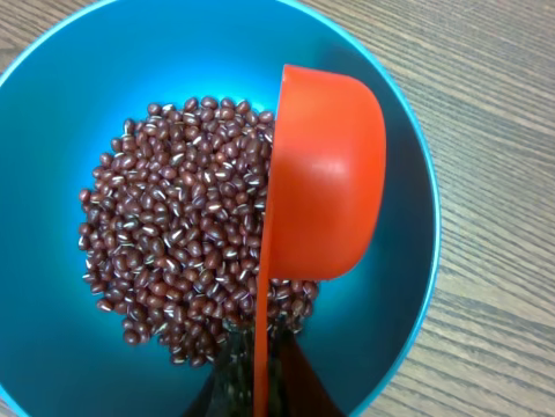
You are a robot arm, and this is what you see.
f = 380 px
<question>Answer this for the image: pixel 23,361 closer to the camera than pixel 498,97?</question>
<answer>yes</answer>
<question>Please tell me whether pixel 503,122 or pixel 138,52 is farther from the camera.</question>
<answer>pixel 503,122</answer>
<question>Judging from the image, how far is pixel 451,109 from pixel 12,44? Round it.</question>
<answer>approximately 11 in</answer>
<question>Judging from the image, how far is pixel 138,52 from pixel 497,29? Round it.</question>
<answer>approximately 8 in</answer>
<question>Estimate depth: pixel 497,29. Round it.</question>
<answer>approximately 9 in</answer>
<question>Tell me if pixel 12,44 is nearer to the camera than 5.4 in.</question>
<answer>no</answer>
